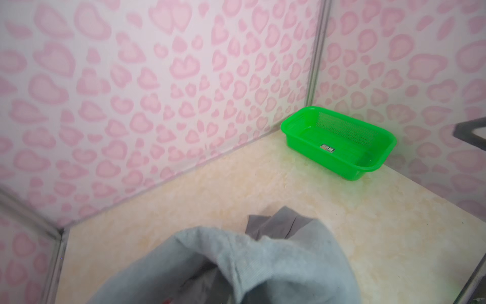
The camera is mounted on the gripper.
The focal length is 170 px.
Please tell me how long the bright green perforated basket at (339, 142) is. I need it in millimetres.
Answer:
378
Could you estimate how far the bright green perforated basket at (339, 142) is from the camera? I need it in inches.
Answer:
30.2
